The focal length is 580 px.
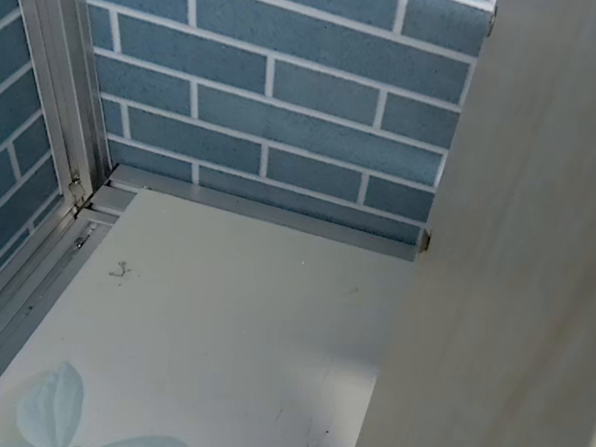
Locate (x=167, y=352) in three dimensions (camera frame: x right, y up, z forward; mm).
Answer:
(-82, -81, 442)

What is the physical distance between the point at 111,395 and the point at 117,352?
3.1 cm

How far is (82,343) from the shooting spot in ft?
1.47

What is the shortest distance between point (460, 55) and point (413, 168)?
107 millimetres

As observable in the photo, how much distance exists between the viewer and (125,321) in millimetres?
458

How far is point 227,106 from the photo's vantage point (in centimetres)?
50.4

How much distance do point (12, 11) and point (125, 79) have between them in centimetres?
9.1

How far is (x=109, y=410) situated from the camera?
41.6 centimetres

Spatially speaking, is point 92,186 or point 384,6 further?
point 92,186

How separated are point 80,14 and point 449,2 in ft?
0.93

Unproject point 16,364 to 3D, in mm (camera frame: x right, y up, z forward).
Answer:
(-172, -82, 438)

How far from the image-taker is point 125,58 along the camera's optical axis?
506mm

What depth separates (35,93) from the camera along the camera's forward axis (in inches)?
20.10

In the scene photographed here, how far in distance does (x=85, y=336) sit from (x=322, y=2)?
27.2 cm

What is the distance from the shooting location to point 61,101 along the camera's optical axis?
1.691ft

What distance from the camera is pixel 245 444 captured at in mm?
398

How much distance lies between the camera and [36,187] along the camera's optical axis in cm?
54.9

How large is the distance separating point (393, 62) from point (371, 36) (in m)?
0.02

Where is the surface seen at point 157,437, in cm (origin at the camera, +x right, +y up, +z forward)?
(-7.9, -12.2, 40.3)
